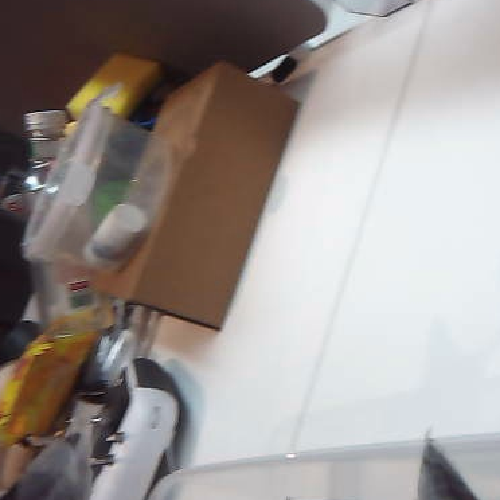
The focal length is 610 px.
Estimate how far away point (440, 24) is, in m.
0.457
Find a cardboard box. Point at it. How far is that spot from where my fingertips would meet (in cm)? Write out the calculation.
Where the fingertips would meet: pixel (251, 452), depth ~ 9.6 cm
Cardboard box: pixel (225, 122), depth ~ 57.6 cm
Forward = object depth - fingertip depth = 57.6 - 9.6 = 48.0 cm
Right of the fingertips ~ -7.0 cm
Down from the fingertips ~ -12.3 cm
Straight-line distance = sqrt(forward**2 + right**2 + down**2) = sqrt(48.0**2 + (-7.0)**2 + (-12.3)**2) = 50.0 cm
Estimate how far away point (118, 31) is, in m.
0.682
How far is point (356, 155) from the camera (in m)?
0.486
